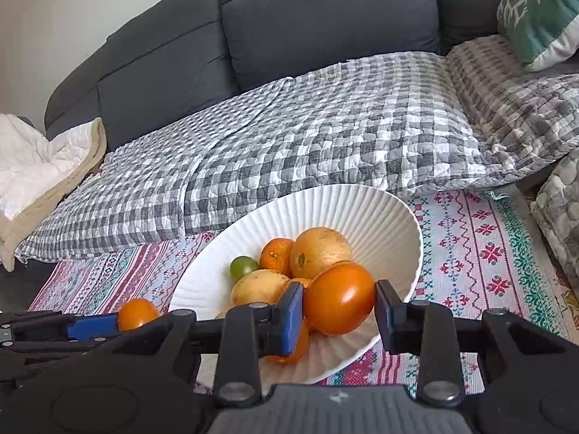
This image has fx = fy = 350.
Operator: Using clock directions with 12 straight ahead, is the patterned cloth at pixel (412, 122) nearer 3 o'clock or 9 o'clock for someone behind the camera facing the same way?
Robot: 3 o'clock
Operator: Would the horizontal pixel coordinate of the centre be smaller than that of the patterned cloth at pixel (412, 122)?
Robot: yes
